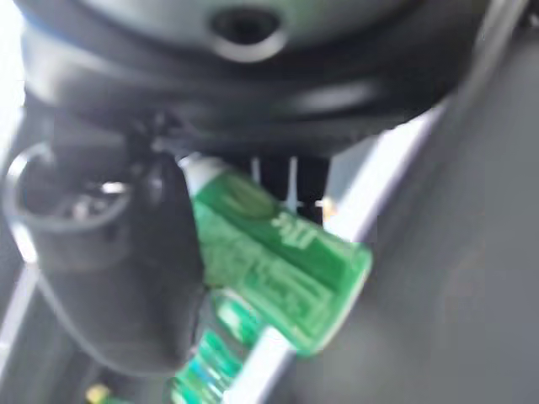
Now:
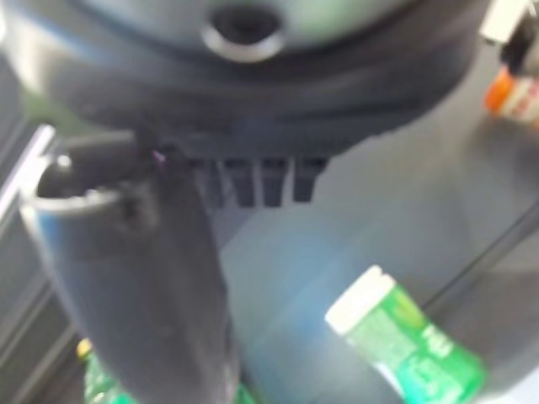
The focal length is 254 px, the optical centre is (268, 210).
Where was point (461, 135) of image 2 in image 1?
hidden
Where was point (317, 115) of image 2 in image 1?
on the gripper
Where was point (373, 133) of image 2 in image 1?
on the gripper
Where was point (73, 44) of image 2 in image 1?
on the gripper
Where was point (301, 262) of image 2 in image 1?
hidden
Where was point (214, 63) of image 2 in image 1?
on the gripper
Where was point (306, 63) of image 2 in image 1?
on the gripper
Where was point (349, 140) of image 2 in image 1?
on the gripper
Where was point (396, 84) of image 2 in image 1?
on the gripper
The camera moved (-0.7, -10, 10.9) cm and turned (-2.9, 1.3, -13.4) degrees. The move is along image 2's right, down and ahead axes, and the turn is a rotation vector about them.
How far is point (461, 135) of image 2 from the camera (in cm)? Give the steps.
In image 1: hidden, so can't triangulate
Depth by eye: about 33.4 cm
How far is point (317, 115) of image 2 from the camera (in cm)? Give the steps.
In image 1: it moves with the camera, so can't triangulate
Depth by eye: about 5.3 cm
